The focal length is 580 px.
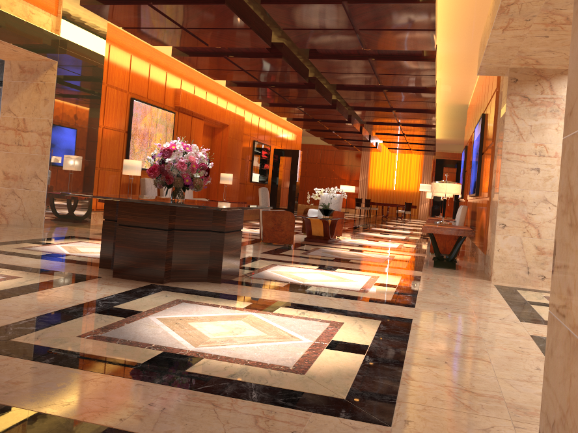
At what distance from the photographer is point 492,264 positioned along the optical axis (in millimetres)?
7484

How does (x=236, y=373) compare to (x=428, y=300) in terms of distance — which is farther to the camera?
(x=428, y=300)

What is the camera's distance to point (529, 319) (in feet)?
16.6

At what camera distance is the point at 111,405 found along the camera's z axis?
2383mm

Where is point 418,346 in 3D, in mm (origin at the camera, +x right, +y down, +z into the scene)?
(833, 840, 3780)

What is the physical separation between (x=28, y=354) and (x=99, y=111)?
8369 millimetres

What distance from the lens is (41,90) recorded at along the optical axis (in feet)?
30.7

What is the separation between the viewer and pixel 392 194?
105ft

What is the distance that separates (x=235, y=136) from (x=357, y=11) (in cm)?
1061

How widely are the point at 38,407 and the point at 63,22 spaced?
8492 mm

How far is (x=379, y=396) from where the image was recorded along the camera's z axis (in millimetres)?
2781

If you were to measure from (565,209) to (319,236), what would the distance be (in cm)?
929

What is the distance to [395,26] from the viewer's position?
774cm

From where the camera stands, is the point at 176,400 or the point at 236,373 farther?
the point at 236,373

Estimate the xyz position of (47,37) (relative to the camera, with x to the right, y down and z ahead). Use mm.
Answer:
(-3832, -2841, 8957)

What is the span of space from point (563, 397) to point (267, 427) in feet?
3.61

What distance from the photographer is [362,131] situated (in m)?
21.5

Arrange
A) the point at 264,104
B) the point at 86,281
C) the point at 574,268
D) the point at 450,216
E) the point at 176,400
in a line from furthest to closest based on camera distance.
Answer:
the point at 450,216 → the point at 264,104 → the point at 86,281 → the point at 176,400 → the point at 574,268

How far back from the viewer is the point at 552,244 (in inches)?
285

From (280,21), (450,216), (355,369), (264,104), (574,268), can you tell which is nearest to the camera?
(574,268)

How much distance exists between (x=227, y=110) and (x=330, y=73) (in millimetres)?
6151

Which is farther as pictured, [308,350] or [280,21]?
[280,21]

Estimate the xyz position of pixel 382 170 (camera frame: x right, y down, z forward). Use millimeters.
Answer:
(5177, -2589, 31980)
